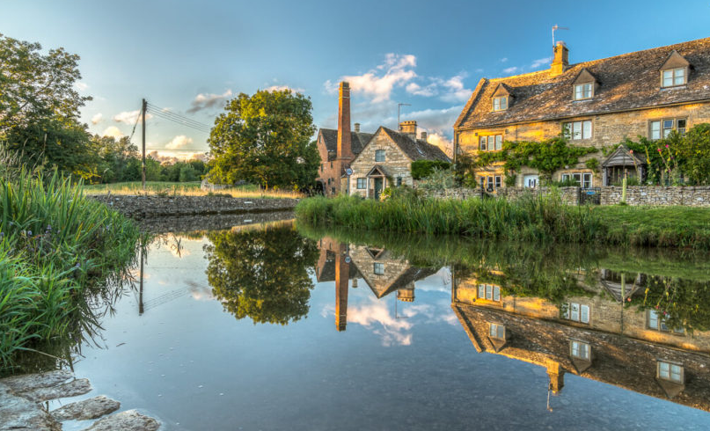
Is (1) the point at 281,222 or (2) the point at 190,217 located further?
(2) the point at 190,217

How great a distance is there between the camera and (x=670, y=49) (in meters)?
23.3

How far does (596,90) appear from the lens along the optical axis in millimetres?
24271

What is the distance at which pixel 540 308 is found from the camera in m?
4.74

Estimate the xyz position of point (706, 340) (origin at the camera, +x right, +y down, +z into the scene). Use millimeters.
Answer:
(3094, 1104, 3525)

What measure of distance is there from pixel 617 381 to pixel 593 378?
0.49ft

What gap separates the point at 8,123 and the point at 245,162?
17494mm

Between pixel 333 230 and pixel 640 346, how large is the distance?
536 inches

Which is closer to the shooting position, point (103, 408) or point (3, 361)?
point (103, 408)

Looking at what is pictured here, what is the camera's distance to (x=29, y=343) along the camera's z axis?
3.73 metres

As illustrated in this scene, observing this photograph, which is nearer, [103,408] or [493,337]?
[103,408]

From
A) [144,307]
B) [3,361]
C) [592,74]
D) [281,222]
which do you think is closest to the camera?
[3,361]

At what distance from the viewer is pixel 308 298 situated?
5.50 meters

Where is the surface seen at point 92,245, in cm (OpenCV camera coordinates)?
(-442, 52, 754)

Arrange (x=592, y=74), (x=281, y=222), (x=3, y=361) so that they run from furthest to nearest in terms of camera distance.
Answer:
(x=592, y=74) → (x=281, y=222) → (x=3, y=361)

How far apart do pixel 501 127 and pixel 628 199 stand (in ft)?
37.7

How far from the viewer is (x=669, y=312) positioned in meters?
4.47

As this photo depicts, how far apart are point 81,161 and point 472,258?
28.2 metres

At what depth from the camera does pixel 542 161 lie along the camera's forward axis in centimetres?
2487

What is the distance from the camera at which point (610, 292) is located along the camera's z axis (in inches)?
216

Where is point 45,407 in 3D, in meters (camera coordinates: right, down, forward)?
(-1.81, 1.13, 2.61)

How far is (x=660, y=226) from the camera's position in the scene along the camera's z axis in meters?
11.3

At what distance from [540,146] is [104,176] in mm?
52333
